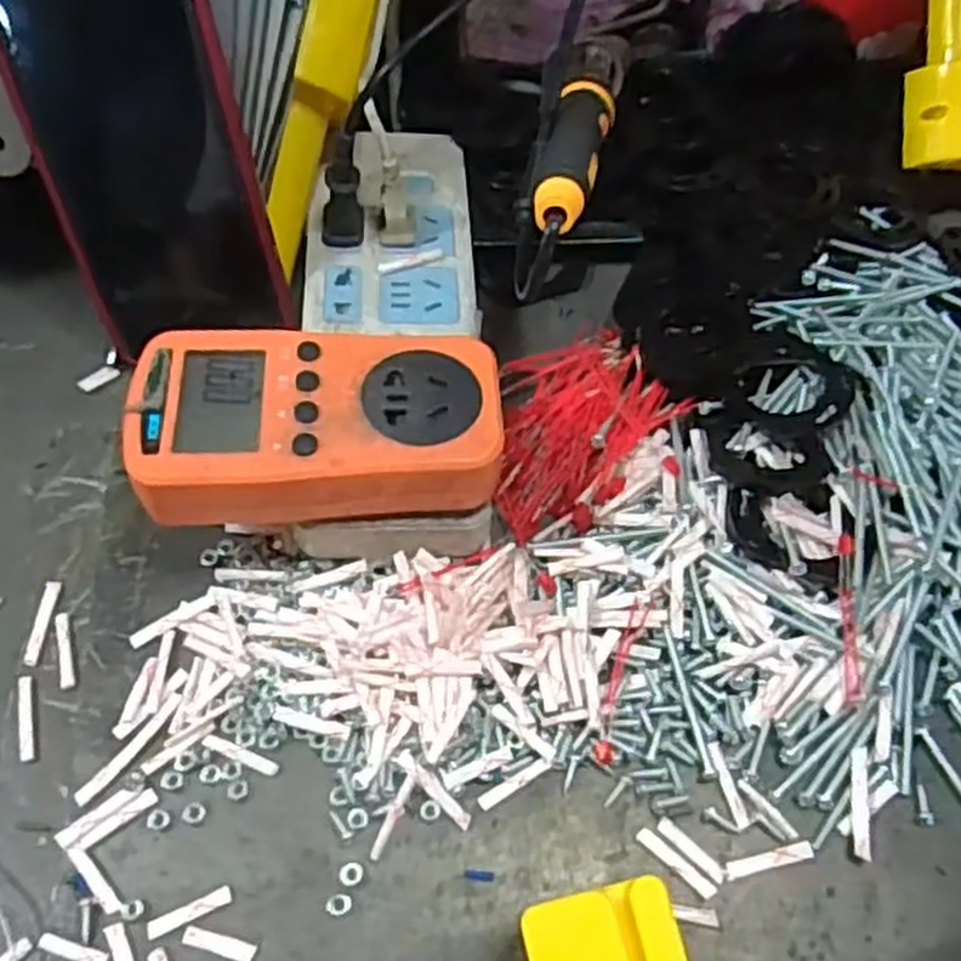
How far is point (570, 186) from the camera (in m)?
0.329
